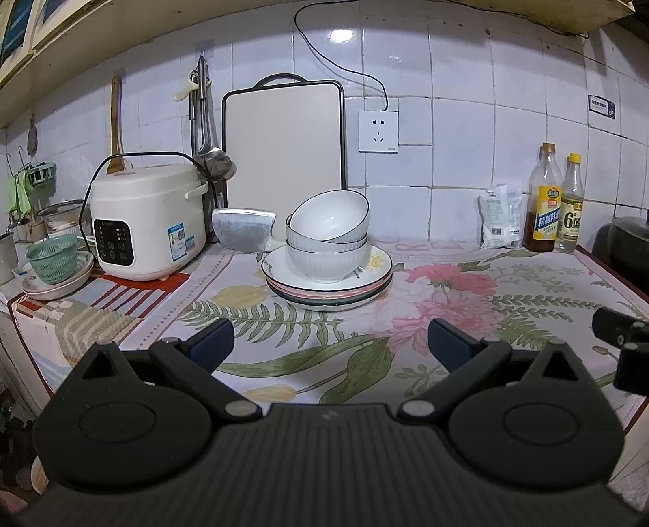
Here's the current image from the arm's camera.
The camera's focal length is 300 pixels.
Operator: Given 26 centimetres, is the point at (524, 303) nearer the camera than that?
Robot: nope
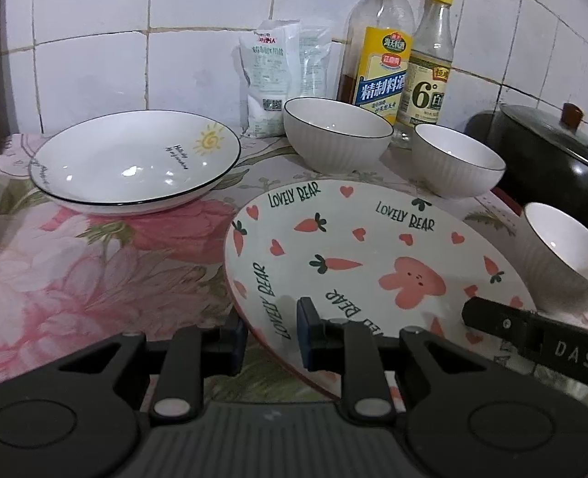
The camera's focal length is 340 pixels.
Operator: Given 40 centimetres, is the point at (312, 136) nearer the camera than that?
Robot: yep
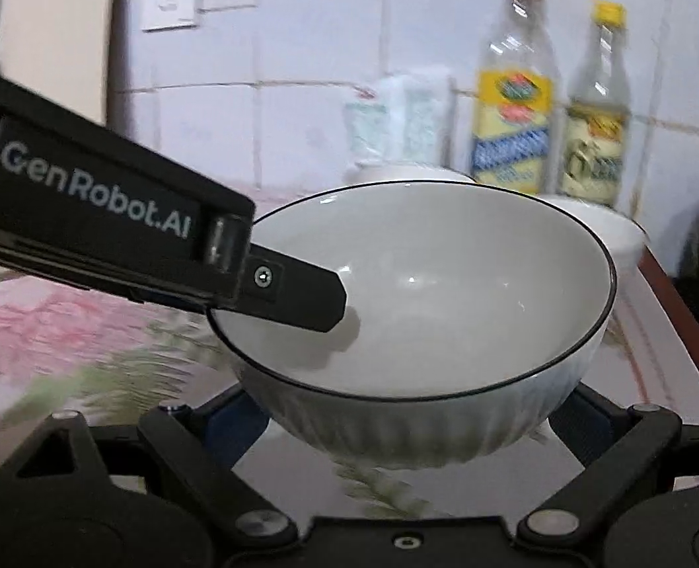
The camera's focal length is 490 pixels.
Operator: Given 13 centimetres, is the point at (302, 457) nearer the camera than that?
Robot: nope
